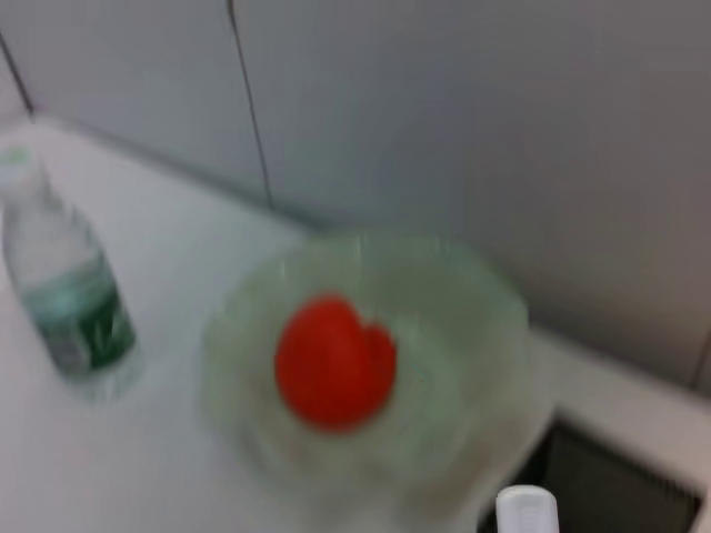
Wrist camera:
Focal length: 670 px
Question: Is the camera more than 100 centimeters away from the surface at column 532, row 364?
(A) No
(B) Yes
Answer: A

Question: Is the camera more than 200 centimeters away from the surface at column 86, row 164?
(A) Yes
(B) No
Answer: B

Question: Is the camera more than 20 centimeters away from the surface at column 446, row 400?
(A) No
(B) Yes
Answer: B

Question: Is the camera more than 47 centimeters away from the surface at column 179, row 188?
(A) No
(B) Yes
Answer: B

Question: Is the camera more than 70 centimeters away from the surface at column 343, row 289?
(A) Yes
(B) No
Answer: B

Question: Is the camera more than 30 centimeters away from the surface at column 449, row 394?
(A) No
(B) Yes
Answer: B

